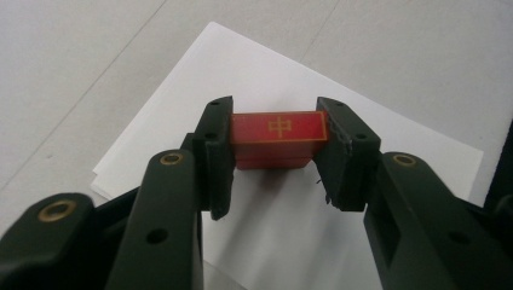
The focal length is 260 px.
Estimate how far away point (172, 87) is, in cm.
14.0
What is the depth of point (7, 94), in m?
0.144
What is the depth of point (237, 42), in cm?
14.8
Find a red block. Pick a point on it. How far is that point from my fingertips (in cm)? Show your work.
Where the fingertips would meet: pixel (268, 133), depth ≈ 10.8 cm
Red block: pixel (278, 139), depth ≈ 7.9 cm
Forward = object depth − fingertip depth = 7.9 − 10.8 = -2.9 cm
Right of the fingertips ≈ 0.2 cm
Down from the fingertips ≈ 0.3 cm
Total distance = √(forward² + right² + down²) = √((-2.9)² + 0.2² + 0.3²) = 2.9 cm
